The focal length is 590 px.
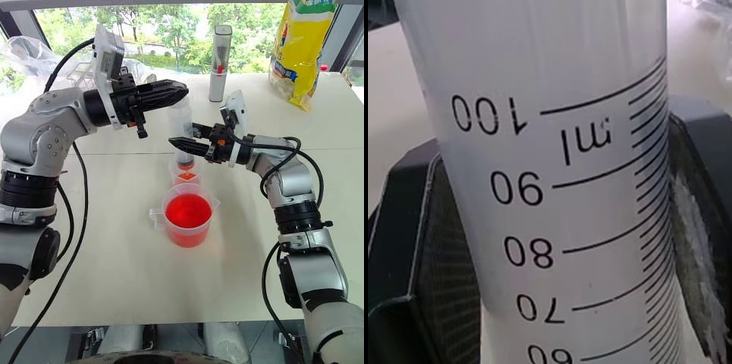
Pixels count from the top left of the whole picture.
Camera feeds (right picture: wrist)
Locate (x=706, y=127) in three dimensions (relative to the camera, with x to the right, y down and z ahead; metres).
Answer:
(0.021, -0.007, 0.079)

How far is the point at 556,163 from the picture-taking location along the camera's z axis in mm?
72

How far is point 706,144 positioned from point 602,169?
0.045 feet

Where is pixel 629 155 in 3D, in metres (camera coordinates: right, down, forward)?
(0.010, -0.003, 0.076)

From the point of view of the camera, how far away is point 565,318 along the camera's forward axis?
0.280 feet

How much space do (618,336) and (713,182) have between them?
1.22 inches

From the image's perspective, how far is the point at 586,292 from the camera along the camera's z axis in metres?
0.083

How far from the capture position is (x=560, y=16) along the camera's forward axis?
64 millimetres

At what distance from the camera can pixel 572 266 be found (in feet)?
0.265

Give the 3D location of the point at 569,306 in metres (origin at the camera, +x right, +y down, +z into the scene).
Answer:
(0.003, 0.017, 0.084)

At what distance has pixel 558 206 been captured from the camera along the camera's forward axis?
75 mm

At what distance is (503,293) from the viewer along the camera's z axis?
0.282ft

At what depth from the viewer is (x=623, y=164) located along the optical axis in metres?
0.076

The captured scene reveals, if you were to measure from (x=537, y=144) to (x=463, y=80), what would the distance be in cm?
1.2

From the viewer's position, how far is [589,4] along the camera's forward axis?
0.065 m

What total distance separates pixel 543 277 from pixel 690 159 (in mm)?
25

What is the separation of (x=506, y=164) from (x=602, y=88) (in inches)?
0.59

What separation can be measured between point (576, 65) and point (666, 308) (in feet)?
0.146
